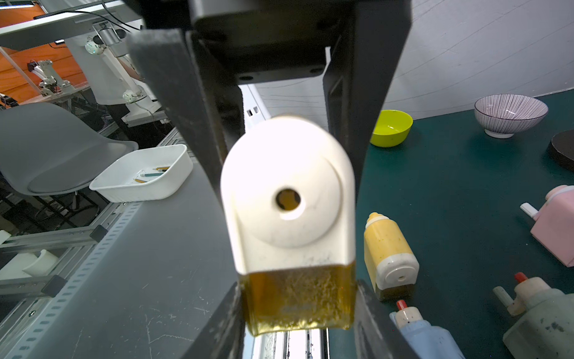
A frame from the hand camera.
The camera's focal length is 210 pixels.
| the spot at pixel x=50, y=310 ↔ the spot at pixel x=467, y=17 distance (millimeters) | 986 |
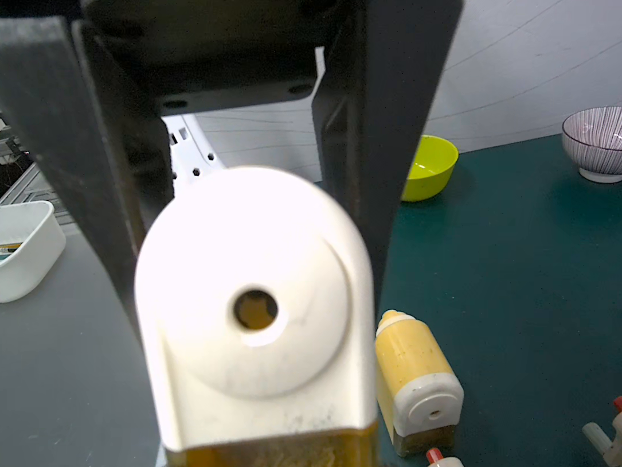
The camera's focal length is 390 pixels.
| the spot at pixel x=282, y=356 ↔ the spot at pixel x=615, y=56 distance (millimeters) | 735 |
